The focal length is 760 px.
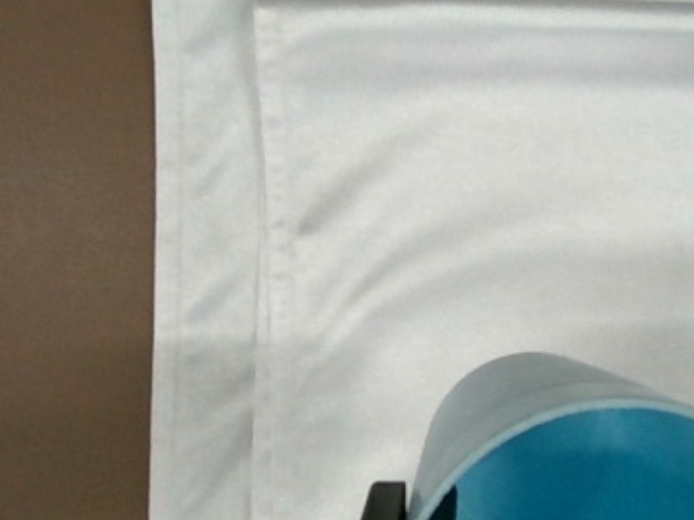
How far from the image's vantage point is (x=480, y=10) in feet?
1.067

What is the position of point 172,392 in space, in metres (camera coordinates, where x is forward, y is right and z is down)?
(0.333, -0.072, 0.056)

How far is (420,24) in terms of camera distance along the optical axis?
32.6cm

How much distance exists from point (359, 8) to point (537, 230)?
0.123 metres

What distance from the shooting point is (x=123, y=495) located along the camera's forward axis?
335 mm

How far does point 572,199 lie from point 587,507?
165mm

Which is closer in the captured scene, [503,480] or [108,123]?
[503,480]

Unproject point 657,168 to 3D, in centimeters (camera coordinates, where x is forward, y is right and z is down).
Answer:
(32.5, 14.0, -4.2)

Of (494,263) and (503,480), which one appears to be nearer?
(503,480)

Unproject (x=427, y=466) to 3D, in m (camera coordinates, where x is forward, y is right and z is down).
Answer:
(0.156, 0.017, 0.043)

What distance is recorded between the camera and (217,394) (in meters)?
0.332

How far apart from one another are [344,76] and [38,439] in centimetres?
19.9

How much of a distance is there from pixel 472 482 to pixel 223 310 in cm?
16.1

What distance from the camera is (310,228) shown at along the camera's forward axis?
0.330 metres

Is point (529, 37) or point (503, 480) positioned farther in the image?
point (529, 37)

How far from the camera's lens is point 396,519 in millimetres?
145

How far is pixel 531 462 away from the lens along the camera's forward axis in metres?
0.201

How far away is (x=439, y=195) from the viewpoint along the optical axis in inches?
12.92

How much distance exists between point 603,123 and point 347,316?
142mm

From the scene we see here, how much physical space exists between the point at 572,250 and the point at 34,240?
0.229 m

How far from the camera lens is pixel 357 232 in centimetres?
32.9
